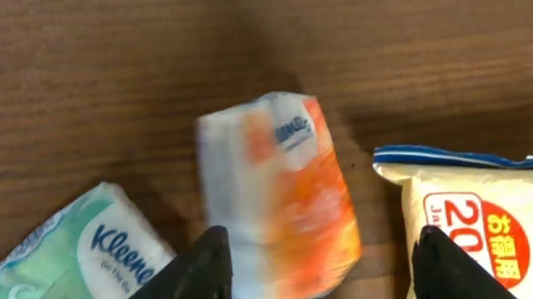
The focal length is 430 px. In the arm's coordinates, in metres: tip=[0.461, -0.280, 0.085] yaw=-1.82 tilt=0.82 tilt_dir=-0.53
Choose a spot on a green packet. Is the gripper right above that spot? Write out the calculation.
Green packet: at (94, 252)
Going straight down, the gripper lands at: (269, 249)
Gap right in the picture ≈ -0.055 m
Gap up in the picture ≈ -0.002 m
Picture right, in the arm's axes = (cos(yaw), sin(yaw)) = (cos(-1.82), sin(-1.82)) = (-0.247, -0.969)
Picture up, in the arm's axes = (-sin(yaw), cos(yaw)) = (0.969, -0.247)
Move = gap right × picture right + gap up × picture up = -0.055 × (-0.247, -0.969) + (-0.002) × (0.969, -0.247) = (0.012, 0.054) m
Goal = tip + move = (0.461, -0.280) + (0.012, 0.054) = (0.473, -0.226) m
Length of the move = √(0.012² + 0.054²) = 0.055 m
Lined up (within 0.02 m)? 0.055 ≥ 0.02, so no
